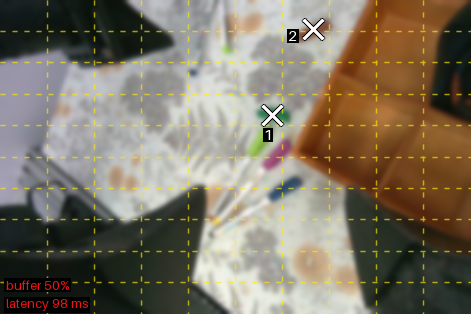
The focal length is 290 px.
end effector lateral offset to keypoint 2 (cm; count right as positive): 4.2
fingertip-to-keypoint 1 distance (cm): 20.6
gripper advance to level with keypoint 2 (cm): 24.2
